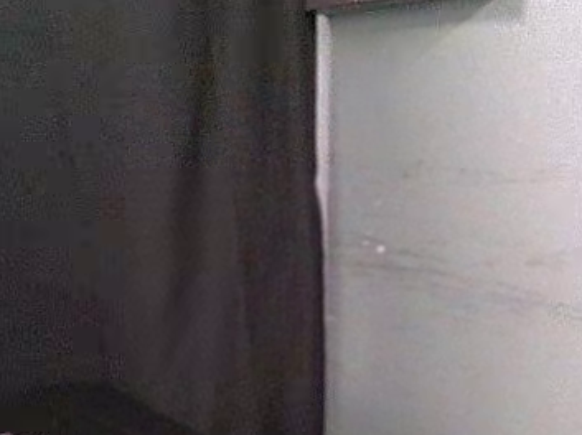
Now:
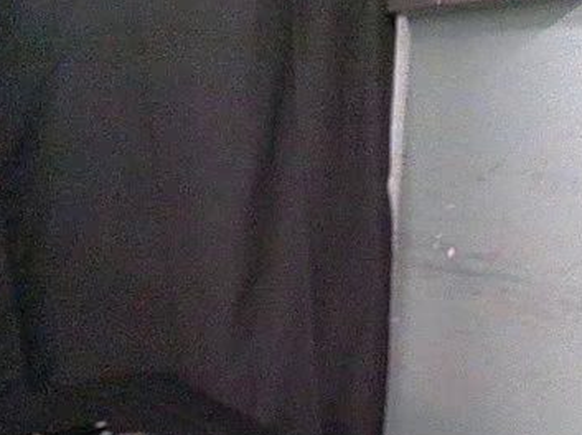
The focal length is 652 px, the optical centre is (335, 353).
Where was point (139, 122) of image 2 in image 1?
[52, 124]
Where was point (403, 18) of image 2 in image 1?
[322, 16]
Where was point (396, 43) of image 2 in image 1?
[317, 41]
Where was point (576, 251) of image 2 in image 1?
[500, 243]
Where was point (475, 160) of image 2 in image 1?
[399, 156]
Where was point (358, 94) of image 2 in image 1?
[281, 93]
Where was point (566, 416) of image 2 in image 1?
[499, 407]
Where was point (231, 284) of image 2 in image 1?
[159, 288]
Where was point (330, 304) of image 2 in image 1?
[262, 305]
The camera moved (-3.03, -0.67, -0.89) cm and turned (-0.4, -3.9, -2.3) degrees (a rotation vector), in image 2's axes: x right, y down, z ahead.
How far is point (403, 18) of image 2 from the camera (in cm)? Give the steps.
Same point in image 1: (322, 16)
Lens distortion: small
With the camera's turn undone = (322, 16) rotated by (0.4, 3.9, 2.3) degrees = (380, 10)
Disparity in x = 380 - 403 = -23 px
Pixels from centre = 380 - 335 = 45 px
Depth = (focal length · move right - pixels from centre · move ahead) / disparity = (652 · (-3.03) - 45 · (-0.89)) / (-23) = (-1975.56 - (-40.05)) / (-23) = -1935.51 / (-23) = 84.2 cm
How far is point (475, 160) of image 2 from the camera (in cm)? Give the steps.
Same point in image 1: (399, 156)
Lens distortion: small
With the camera's turn undone = (399, 156) rotated by (0.4, 3.9, 2.3) degrees = (452, 153)
Disparity in x = 452 - 475 = -23 px
Pixels from centre = 452 - 335 = 117 px
Depth = (focal length · move right - pixels from centre · move ahead) / disparity = (652 · (-3.03) - 117 · (-0.89)) / (-23) = (-1975.56 - (-104.13)) / (-23) = -1871.43 / (-23) = 81.4 cm
